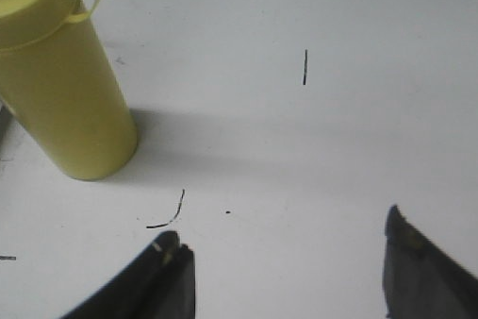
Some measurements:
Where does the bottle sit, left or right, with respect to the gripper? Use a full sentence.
To center on the bottle, the arm must translate left.
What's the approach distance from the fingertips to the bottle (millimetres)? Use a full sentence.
The bottle lies ahead of the gripper tips, along the gripper axis, by 125 mm.
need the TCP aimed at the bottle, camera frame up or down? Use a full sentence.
To face the bottle head-on, the arm should shift in its camera frame up.
